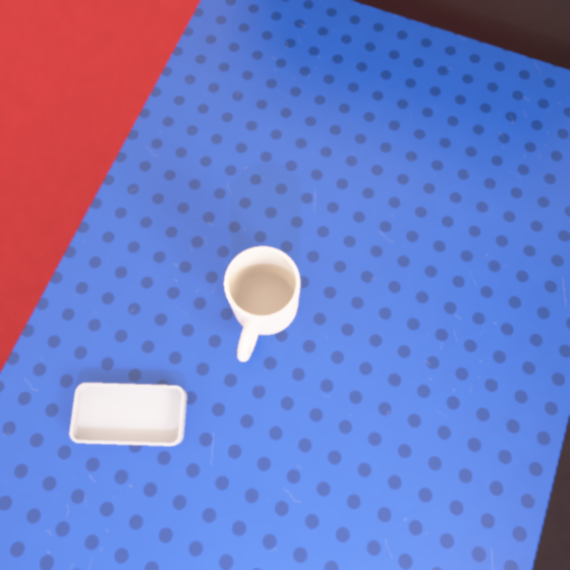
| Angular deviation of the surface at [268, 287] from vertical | 90° |
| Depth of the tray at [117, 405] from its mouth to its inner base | 0.01 m |
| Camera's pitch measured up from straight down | 15° |
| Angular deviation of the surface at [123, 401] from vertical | 90° |
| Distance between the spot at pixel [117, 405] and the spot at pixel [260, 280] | 0.20 m |
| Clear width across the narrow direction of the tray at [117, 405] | 0.05 m |
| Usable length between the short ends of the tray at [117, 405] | 0.11 m |
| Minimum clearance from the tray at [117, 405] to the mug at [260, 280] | 0.07 m |
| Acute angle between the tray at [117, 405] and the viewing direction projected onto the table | 88° |
